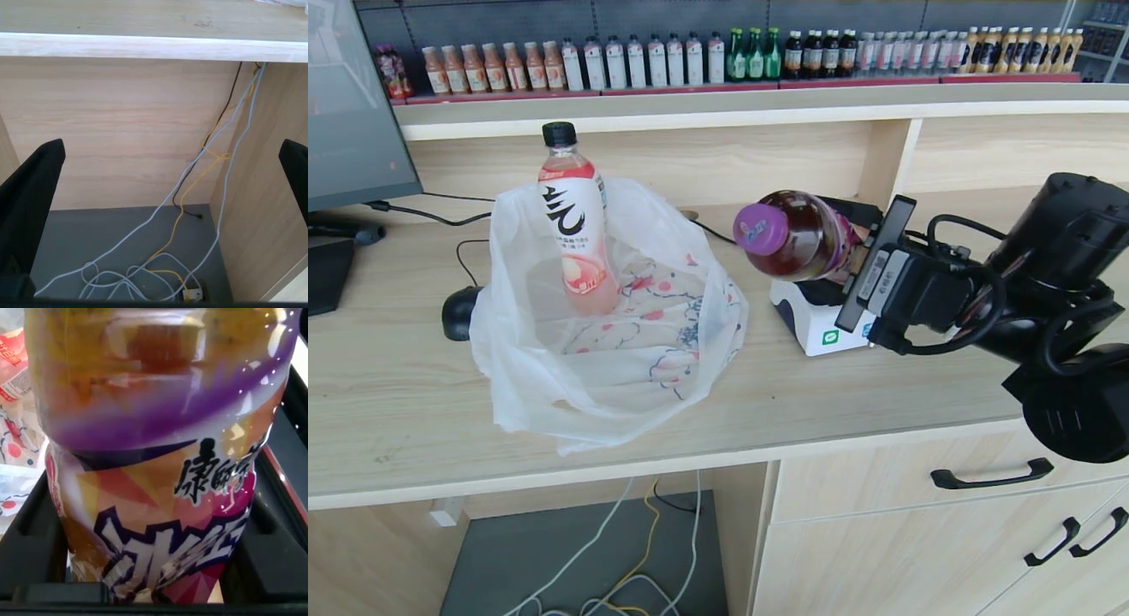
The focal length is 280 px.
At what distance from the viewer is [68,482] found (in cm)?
6.9

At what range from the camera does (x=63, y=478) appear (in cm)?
7.0

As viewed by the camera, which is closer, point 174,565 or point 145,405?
point 145,405

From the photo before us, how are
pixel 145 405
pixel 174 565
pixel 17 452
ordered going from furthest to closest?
pixel 17 452 > pixel 174 565 > pixel 145 405

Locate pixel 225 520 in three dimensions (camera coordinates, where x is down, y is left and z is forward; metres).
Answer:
(0.015, -0.018, 0.075)

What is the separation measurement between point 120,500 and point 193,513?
1.8 cm

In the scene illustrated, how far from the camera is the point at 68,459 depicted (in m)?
0.07

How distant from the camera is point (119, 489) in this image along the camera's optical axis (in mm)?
66

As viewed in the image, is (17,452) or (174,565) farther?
(17,452)

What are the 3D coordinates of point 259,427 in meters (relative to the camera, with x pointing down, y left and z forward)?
(-0.008, -0.024, 0.068)

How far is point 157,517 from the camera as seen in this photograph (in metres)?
0.07

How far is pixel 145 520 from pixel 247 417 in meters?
0.03

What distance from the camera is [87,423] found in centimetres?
5.9

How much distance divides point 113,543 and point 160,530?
0.043ft

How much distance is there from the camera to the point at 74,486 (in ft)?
0.23

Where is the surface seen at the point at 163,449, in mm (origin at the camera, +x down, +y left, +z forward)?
(-3, -2, 61)

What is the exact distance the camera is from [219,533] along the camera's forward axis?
0.249 ft

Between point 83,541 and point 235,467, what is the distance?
0.04 m

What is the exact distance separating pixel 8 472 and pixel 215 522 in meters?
0.20

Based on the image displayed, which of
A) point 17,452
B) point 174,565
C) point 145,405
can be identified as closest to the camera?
point 145,405

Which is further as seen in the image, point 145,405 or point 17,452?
point 17,452

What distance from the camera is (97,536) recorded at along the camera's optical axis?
0.240 ft
